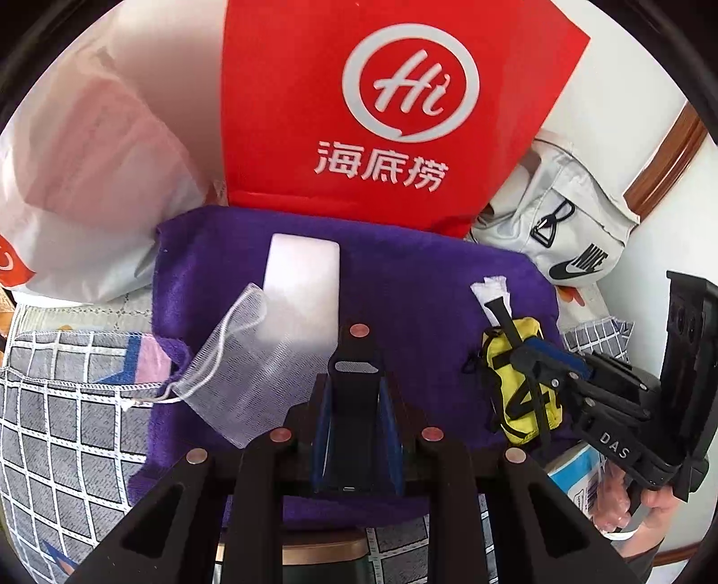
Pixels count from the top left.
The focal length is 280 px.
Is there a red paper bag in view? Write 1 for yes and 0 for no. 1
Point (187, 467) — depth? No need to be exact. Looks like 6 centimetres.
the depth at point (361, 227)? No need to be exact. Depth: 22 centimetres.
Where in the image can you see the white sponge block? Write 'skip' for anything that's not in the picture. (301, 287)
